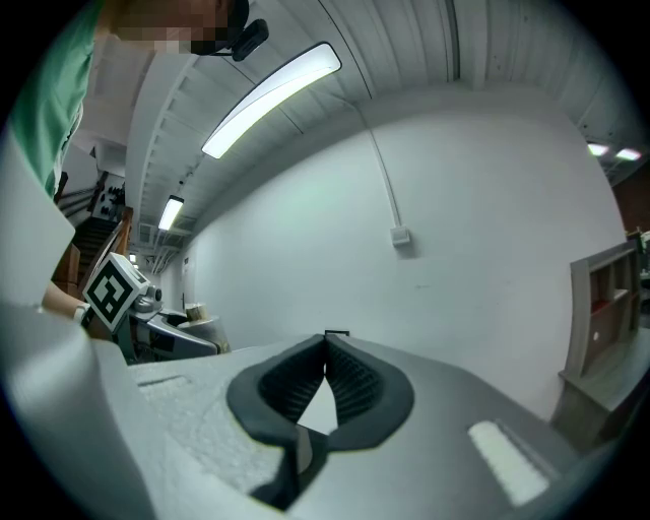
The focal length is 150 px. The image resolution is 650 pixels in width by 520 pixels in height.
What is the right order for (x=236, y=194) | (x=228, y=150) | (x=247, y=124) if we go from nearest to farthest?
(x=247, y=124) → (x=228, y=150) → (x=236, y=194)

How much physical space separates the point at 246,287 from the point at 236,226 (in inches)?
28.33

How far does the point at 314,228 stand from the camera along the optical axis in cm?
102.3

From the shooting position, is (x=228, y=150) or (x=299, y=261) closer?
(x=299, y=261)

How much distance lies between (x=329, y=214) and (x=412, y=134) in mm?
806

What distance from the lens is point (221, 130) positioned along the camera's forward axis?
0.838m

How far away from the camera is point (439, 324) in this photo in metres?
0.599

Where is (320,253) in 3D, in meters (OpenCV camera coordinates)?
(-0.038, -0.029, 0.971)

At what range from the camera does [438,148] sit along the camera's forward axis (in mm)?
698

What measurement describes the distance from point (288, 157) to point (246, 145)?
58.3 cm

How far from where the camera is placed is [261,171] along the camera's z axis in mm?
1504

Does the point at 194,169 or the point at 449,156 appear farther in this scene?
the point at 194,169

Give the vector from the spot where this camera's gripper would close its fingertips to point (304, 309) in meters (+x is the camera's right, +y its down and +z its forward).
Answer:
(-0.138, 0.282, 0.861)

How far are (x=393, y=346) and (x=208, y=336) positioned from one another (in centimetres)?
80.1

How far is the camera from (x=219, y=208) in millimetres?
1890

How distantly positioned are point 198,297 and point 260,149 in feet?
7.223

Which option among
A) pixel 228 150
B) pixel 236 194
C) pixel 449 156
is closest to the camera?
pixel 449 156

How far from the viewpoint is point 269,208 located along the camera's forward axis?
129.6 cm

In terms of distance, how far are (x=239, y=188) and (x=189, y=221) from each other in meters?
1.837

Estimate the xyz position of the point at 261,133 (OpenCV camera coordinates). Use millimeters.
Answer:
(-667, -1280, 1252)

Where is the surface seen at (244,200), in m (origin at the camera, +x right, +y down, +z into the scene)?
(-0.930, -0.651, 1.558)

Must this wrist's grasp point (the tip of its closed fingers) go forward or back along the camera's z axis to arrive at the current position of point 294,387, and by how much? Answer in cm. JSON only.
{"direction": "back", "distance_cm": 3.2}

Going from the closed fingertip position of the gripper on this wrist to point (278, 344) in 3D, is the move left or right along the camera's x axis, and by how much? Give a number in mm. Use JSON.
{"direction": "left", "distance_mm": 24}

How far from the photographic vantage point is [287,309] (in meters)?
1.030

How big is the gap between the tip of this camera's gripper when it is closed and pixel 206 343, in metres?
0.144

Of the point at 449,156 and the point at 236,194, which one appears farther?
the point at 236,194

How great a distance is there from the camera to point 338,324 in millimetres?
841
